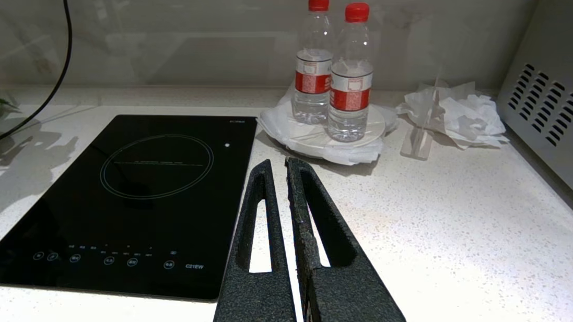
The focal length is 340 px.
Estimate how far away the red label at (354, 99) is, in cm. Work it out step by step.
Physical size ≈ 5.7 cm
Edges: (330, 100), (368, 99)
Size in the image = √((368 - 330)² + (100 - 99)²) = 38 px
Distance = focal length · physical size / size in the image = 340 · 5.7 / 38 = 51.0 cm
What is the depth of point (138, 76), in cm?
72.1
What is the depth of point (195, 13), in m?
0.630
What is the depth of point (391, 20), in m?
0.602
